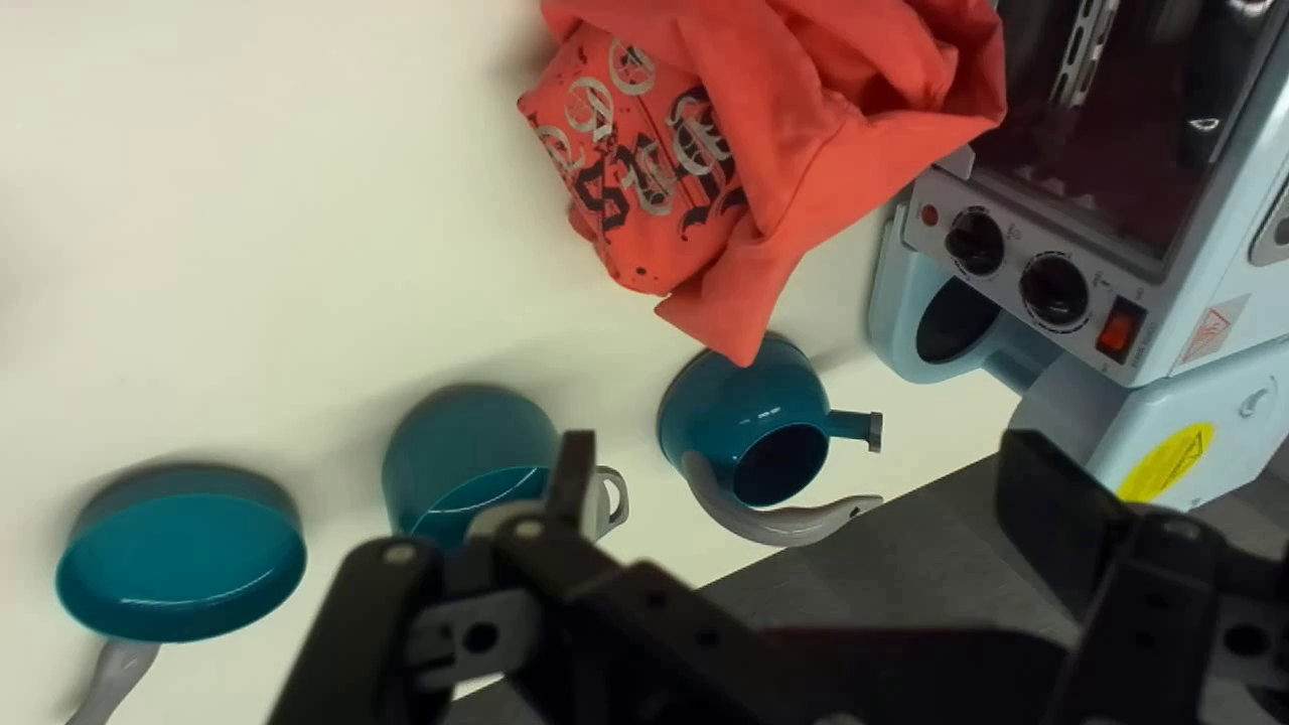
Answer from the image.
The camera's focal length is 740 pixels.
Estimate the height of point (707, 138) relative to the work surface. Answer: It's 8.4 cm up.
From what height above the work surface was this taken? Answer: It's 34.9 cm up.
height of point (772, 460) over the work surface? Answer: It's 4.7 cm up.
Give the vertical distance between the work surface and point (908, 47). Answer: It's 12.0 cm up.
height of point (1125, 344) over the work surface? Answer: Its height is 18.6 cm.
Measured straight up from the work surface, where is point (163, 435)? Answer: It's 0.0 cm up.
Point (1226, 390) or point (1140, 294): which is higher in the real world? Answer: It's point (1226, 390).
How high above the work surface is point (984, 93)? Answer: Its height is 12.7 cm.
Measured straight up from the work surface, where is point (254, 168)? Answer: It's 0.0 cm up.
